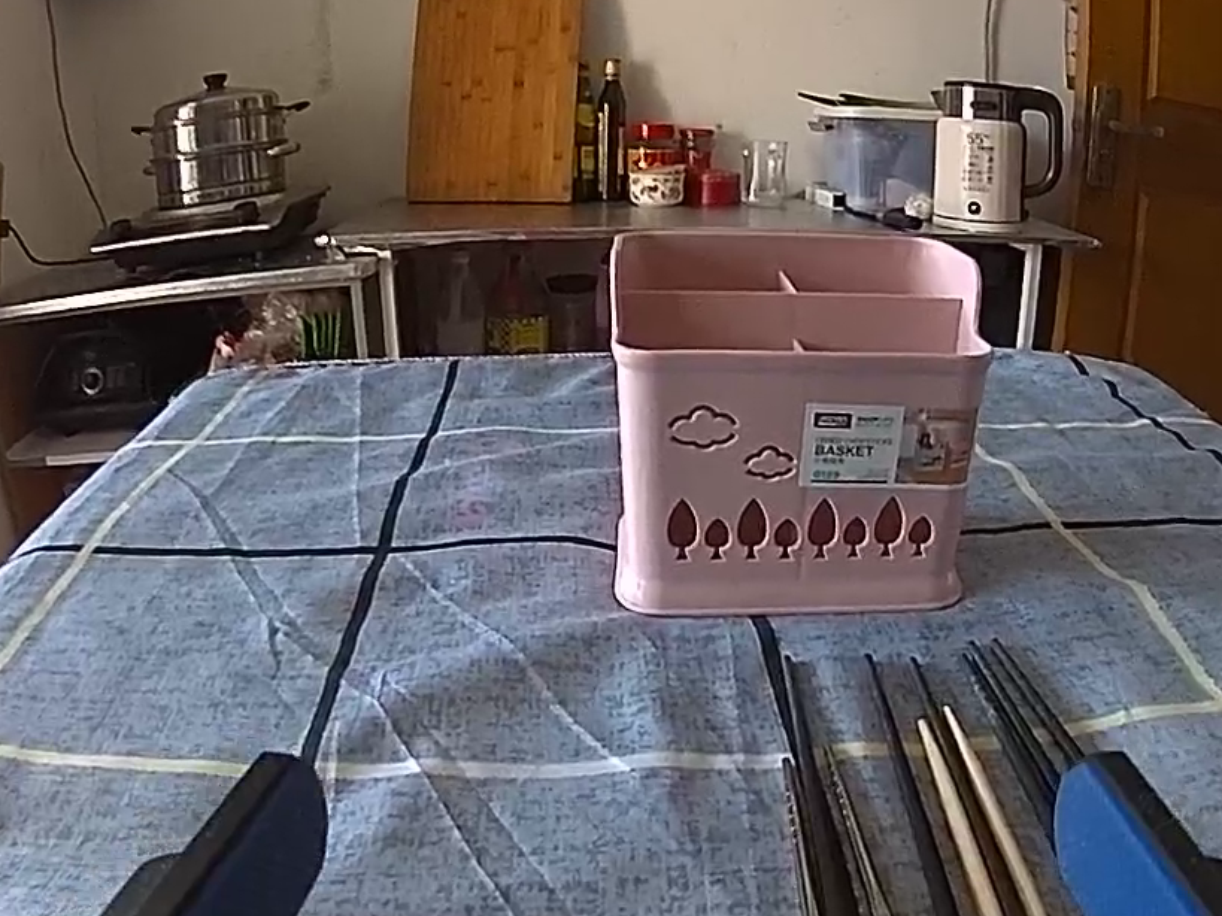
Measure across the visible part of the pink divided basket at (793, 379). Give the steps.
Physical size ≈ 13.7 cm
Edge pixels: (620, 423), (977, 418)
Size in pixels = √((977 − 620)² + (423 − 418)²) = 357 px
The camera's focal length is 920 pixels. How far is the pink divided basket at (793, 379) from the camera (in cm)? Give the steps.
Depth = focal length × physical size ÷ size in pixels = 920 × 13.7 ÷ 357 = 35.3 cm
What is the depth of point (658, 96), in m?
1.595
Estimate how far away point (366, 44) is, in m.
1.492
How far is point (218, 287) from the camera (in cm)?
116.9
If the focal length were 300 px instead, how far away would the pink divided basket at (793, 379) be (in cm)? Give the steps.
Depth = focal length × physical size ÷ size in pixels = 300 × 13.7 ÷ 357 = 11.5 cm
